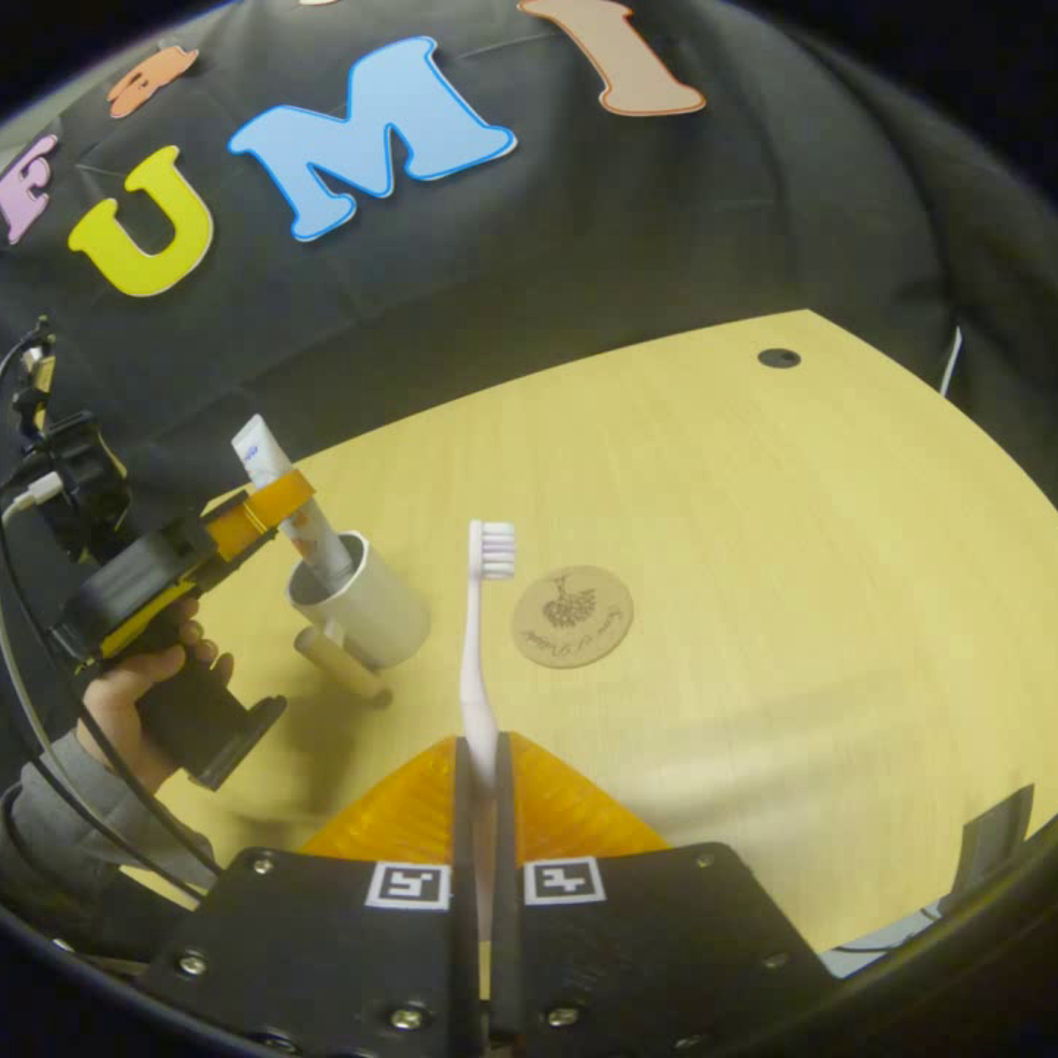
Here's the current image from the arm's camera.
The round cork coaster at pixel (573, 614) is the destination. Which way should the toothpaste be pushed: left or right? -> Right
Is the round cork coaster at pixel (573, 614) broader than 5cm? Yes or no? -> Yes
